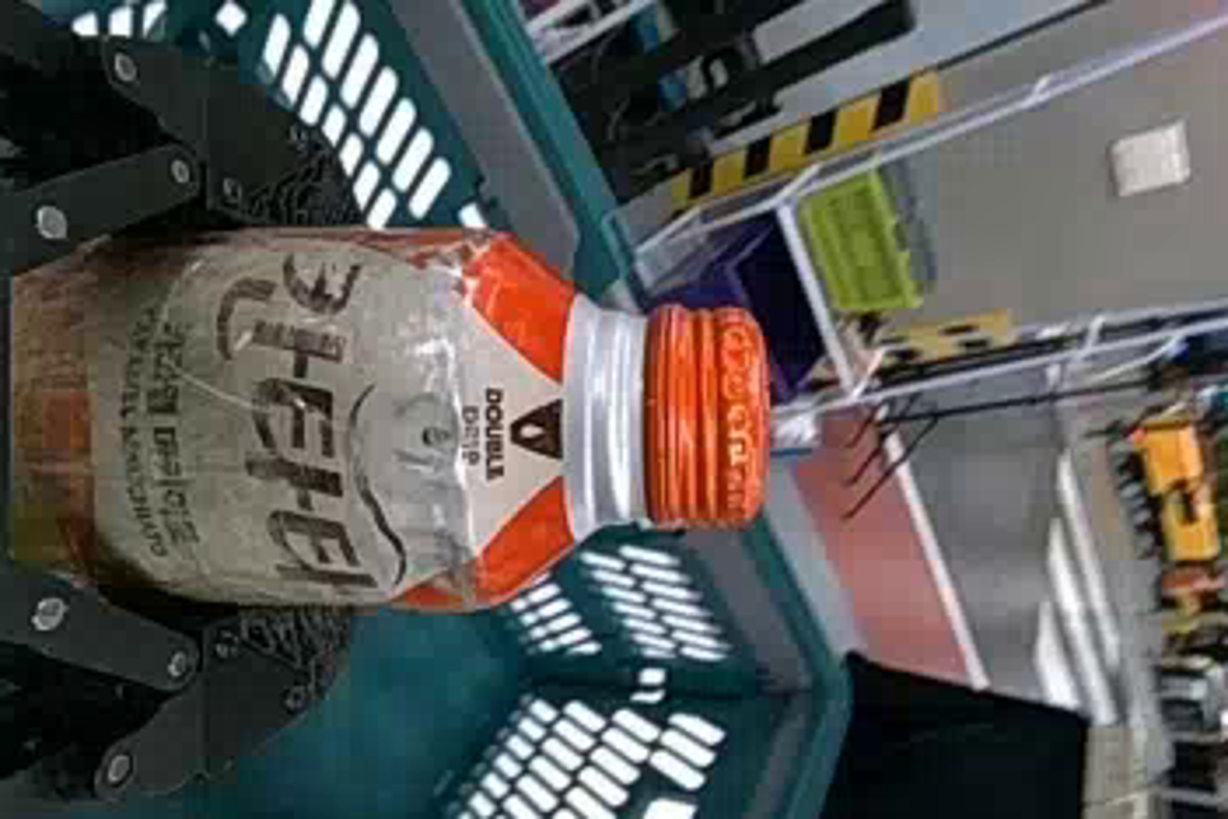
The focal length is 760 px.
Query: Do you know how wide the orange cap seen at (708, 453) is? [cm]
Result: 2.1 centimeters
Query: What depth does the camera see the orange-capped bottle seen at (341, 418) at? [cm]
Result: 11.6 centimeters
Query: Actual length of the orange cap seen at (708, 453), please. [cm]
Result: 3.7 centimeters
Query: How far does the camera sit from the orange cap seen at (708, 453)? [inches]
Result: 4.9 inches
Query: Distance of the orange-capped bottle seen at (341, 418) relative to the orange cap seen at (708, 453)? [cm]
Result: 5.8 centimeters
